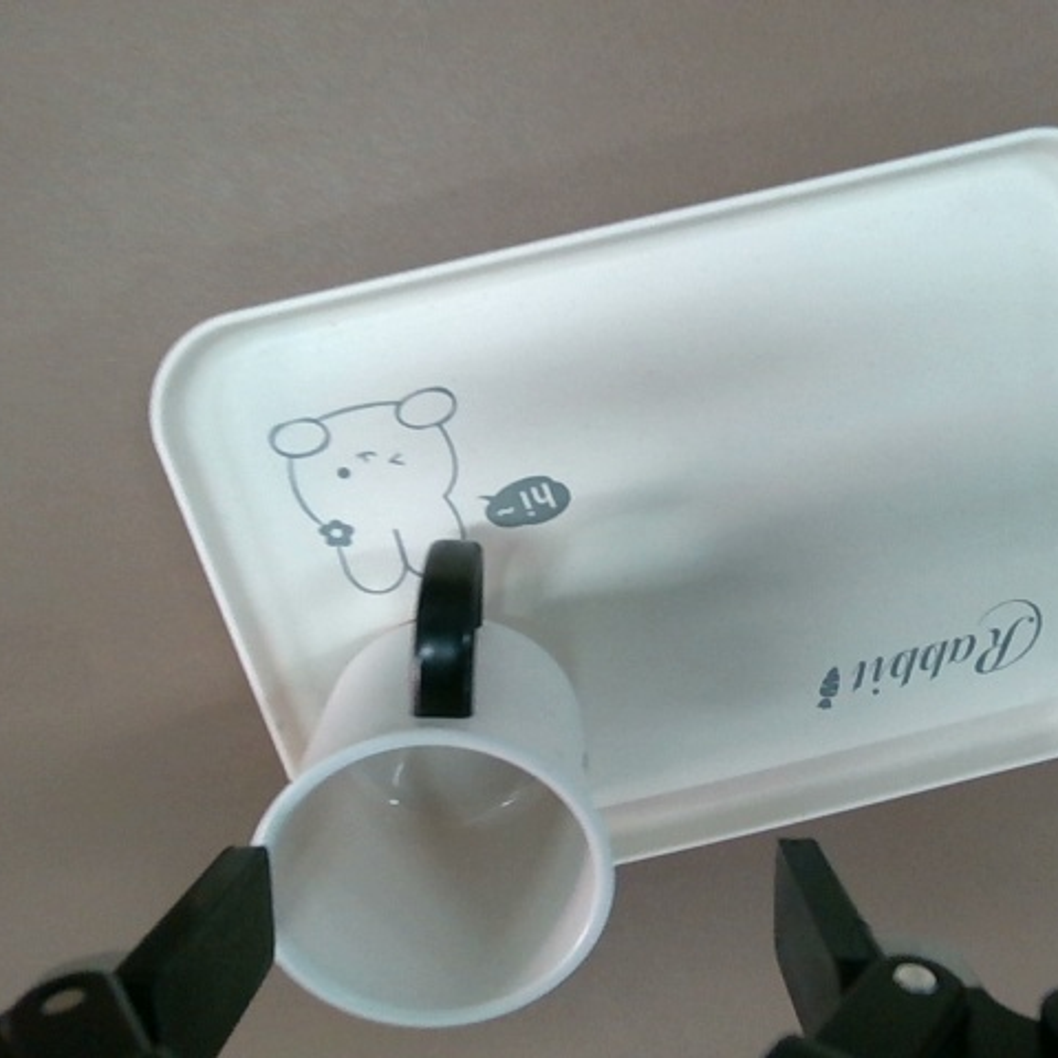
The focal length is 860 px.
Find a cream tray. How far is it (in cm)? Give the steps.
Location: (862, 444)
Edges: (622, 223), (761, 829)
Size in the image = √((761 − 622)² + (829 − 223)²) = 622 px
Physical size ≈ 22.2 cm
Depth = focal length × physical size / size in the image = 860 × 22.2 / 622 = 30.7 cm
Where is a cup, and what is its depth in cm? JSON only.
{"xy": [435, 893], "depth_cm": 27.5}
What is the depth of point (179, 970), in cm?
11.7
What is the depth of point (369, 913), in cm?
25.5
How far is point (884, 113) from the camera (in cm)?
25.5
